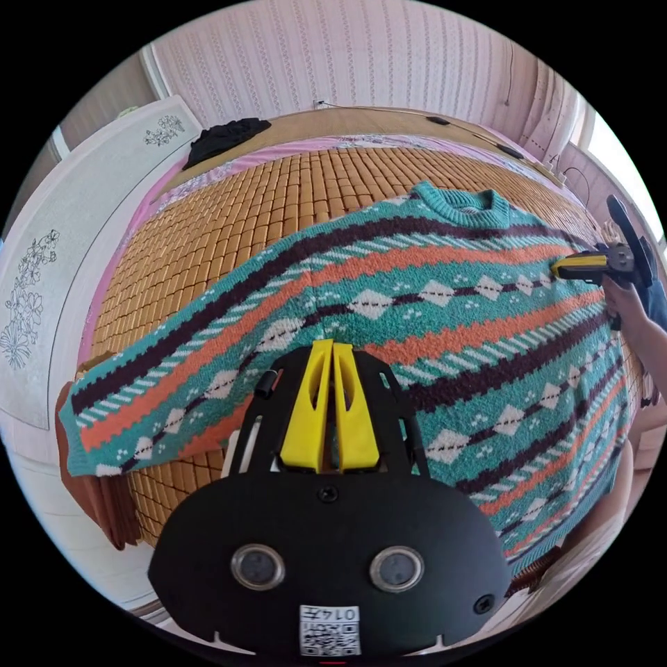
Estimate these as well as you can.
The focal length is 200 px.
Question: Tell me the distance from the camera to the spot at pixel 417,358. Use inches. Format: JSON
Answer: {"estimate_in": 5.5}

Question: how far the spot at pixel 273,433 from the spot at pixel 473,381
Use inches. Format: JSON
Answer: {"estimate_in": 5.6}

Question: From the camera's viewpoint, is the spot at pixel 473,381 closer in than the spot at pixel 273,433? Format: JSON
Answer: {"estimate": false}

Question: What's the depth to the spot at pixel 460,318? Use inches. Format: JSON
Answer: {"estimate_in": 5.9}

